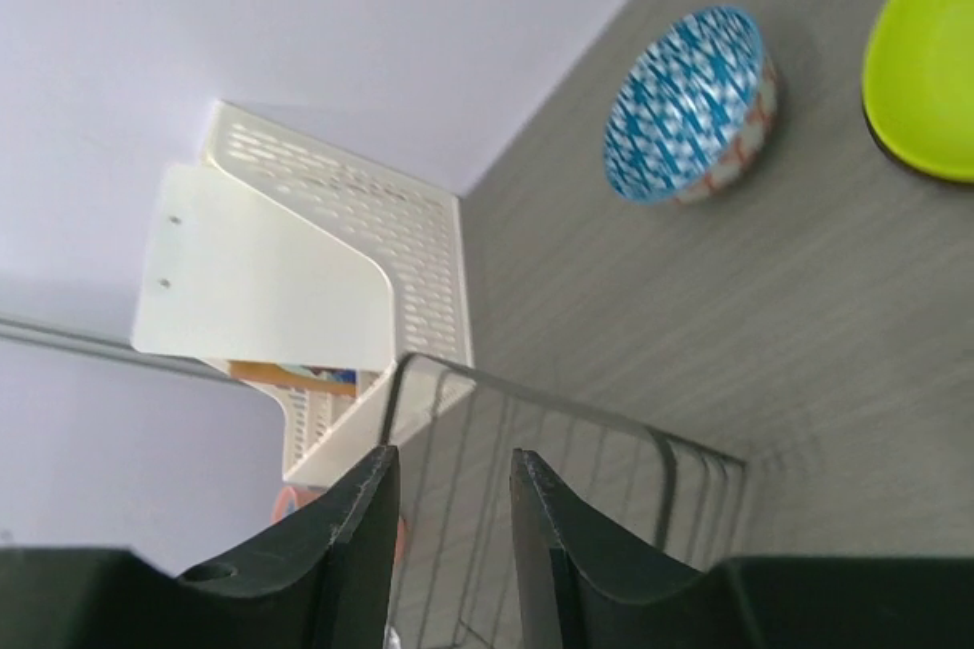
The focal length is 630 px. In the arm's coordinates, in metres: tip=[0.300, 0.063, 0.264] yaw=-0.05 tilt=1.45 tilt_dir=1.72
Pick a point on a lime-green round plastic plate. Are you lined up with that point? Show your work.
Lime-green round plastic plate: at (918, 68)
Where the gripper would land if lowered straight down: (947, 563)
Offset right in the image ≈ 0.066 m (measured in the arm's xy plane; from this camera angle, the point appears left of the landing spot)
Offset up in the image ≈ 0.222 m
Image right, in the arm's axes = (cos(yaw), sin(yaw)) = (cos(-0.05), sin(-0.05)) = (0.999, -0.050)
Image up, in the arm's axes = (-sin(yaw), cos(yaw)) = (0.050, 0.999)
Move = offset right * image right + offset up * image up = 0.066 * (0.999, -0.050) + 0.222 * (0.050, 0.999) = (0.077, 0.218) m
Goal = tip + move = (0.300, 0.063) + (0.077, 0.218) = (0.377, 0.281) m
Length of the move = sqrt(0.077^2 + 0.218^2) = 0.231 m
Lined up (within 0.02 m)? 0.231 >= 0.02, so no
